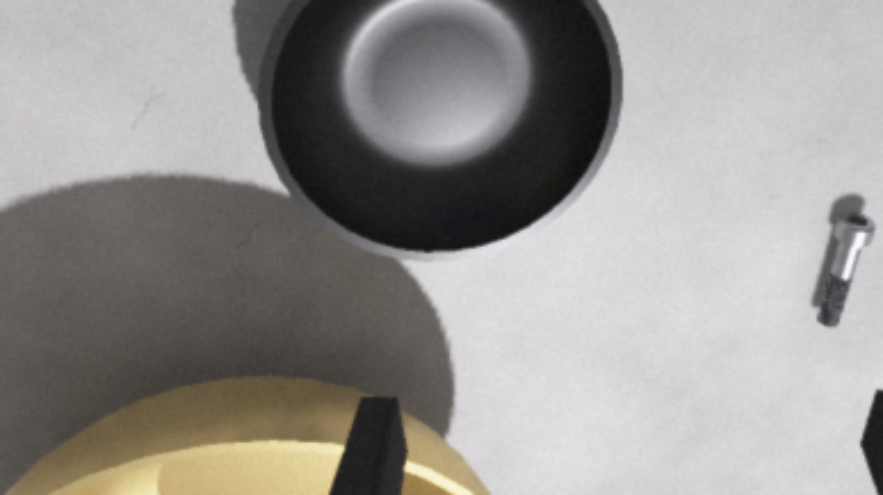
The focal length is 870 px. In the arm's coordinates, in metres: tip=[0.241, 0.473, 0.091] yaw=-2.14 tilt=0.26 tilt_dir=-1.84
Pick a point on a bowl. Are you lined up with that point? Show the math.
Bowl: at (441, 92)
Where the gripper would land: (490, 100)
Error right in the image ≈ -0.012 m
Error up in the image ≈ 0.004 m
Image right, in the arm's axes = (cos(yaw), sin(yaw)) = (cos(-2.14), sin(-2.14)) = (-0.539, -0.842)
Image up, in the arm's axes = (-sin(yaw), cos(yaw)) = (0.842, -0.539)
Move = error right × image right + error up × image up = -0.012 × (-0.539, -0.842) + 0.004 × (0.842, -0.539) = (0.010, 0.008) m
Target = tip + move = (0.241, 0.473) + (0.010, 0.008) = (0.251, 0.481) m
Distance to move = √(0.010² + 0.008²) = 0.013 m
Lined up (within 0.02 m)? 0.013 < 0.02, so yes
